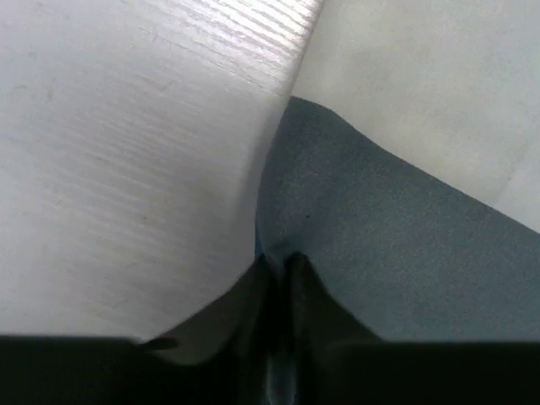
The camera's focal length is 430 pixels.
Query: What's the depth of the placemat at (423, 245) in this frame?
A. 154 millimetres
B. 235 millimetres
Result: A
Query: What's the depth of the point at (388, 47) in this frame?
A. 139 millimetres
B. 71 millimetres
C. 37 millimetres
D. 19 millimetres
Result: A
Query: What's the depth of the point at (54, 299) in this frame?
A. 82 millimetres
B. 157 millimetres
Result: B
